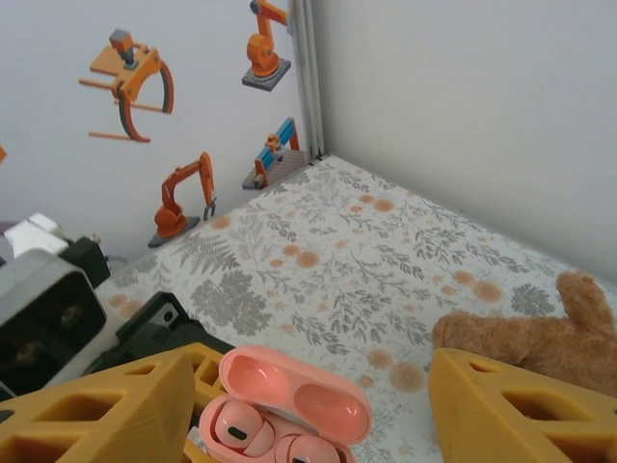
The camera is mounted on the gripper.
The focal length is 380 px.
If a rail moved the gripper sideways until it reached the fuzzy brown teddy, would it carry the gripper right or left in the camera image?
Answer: right
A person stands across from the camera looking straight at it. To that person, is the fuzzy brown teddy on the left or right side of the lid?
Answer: left
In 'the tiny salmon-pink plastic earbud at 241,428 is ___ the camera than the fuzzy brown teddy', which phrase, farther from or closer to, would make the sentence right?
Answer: closer to
